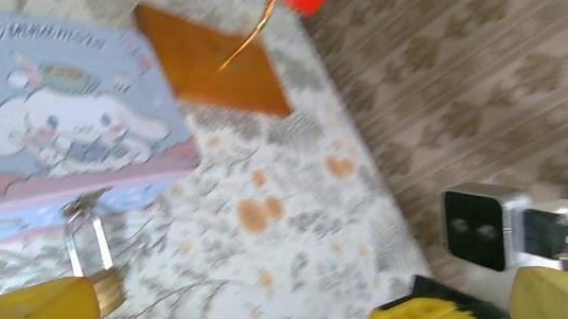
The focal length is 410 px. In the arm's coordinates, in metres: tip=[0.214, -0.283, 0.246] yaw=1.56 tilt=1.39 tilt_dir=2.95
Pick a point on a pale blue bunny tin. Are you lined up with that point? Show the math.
Pale blue bunny tin: at (59, 120)
Going straight down, the gripper lands: below the picture
Error right in the picture ≈ -0.059 m
Error up in the picture ≈ 0.148 m
Picture right, in the arm's axes = (cos(yaw), sin(yaw)) = (cos(1.56), sin(1.56)) = (0.011, 1.000)
Picture up, in the arm's axes = (-sin(yaw), cos(yaw)) = (-1.000, 0.011)
Move = error right × picture right + error up × picture up = -0.059 × (0.011, 1.000) + 0.148 × (-1.000, 0.011) = (-0.149, -0.057) m
New position = tip + move = (0.214, -0.283) + (-0.149, -0.057) = (0.065, -0.340) m
Length of the move = √((-0.149)² + (-0.057)²) = 0.160 m
Lined up (within 0.02 m)? 0.160 ≥ 0.02, so no
